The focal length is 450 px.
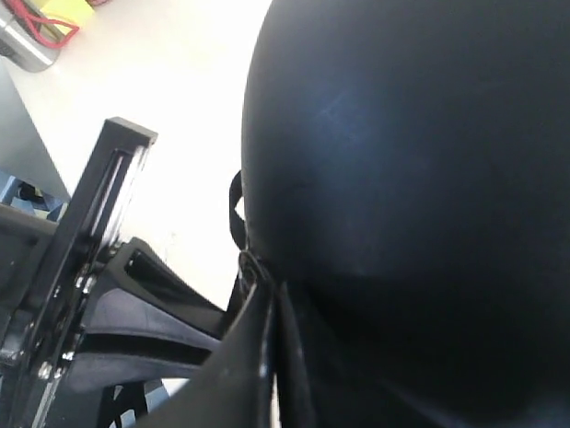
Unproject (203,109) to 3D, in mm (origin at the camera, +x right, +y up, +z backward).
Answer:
(-104, 135, -578)

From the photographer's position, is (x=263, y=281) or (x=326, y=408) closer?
(x=326, y=408)

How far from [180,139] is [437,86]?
0.515 metres

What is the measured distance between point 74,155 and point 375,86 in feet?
1.953

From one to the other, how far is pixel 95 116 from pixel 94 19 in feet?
0.612

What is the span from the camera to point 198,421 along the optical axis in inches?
2.45

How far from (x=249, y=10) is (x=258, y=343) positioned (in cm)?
61.8

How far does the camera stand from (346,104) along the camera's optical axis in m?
0.095

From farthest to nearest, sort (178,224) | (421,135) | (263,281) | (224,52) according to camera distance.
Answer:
(224,52)
(178,224)
(263,281)
(421,135)

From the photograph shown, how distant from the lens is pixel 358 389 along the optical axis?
72 mm

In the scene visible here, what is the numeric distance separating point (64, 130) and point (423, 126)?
63.8 cm

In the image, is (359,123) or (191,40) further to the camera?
(191,40)

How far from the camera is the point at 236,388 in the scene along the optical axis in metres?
0.072

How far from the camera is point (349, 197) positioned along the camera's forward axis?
0.318 feet

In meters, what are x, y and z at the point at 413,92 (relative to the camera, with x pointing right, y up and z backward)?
(0.025, 0.023, -0.087)

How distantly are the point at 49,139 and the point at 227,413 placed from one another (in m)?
0.658

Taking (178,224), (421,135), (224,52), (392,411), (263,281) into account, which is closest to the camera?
(392,411)

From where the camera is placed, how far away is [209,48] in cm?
61.5

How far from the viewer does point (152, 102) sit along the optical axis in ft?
1.981

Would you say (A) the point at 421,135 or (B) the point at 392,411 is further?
(A) the point at 421,135

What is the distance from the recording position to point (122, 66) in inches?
25.34

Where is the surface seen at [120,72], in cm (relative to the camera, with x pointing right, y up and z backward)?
(-23.4, 20.1, -64.1)

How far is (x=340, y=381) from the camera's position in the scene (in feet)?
0.246
